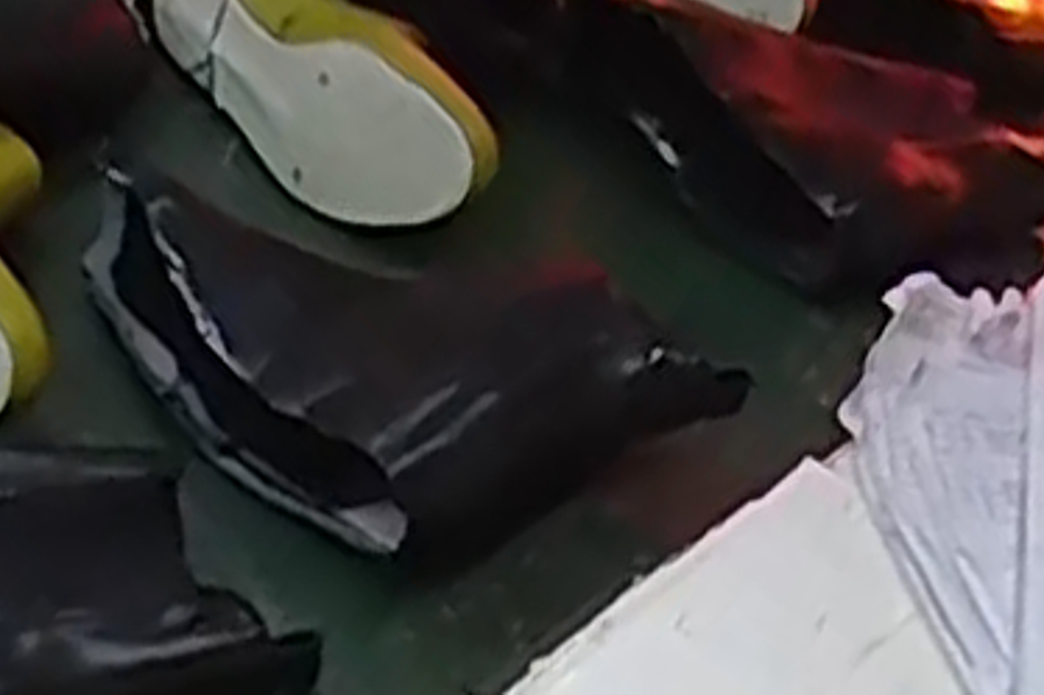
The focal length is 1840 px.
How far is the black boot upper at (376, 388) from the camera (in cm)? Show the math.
Edge pixels: (82, 258), (738, 409)
True span ≈ 25.7 cm
Span in pixels = sqrt((738 - 82)^2 + (409 - 258)^2) = 673 px
Distance from the camera = focal length * true span / span in pixels = 1840 * 25.7 / 673 = 70.3 cm
